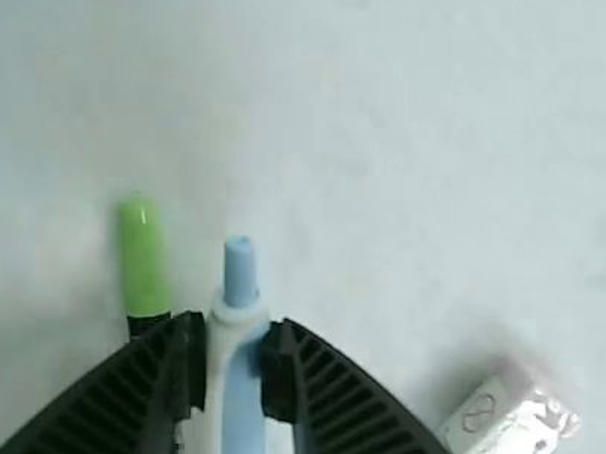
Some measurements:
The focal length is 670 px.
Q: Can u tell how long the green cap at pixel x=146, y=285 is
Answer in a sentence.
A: The maximum extent of the green cap at pixel x=146, y=285 is roughly 30 mm.
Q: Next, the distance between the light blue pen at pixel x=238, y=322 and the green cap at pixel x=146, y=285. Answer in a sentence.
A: The green cap at pixel x=146, y=285 lies at a distance from the light blue pen at pixel x=238, y=322 of about 42 mm.
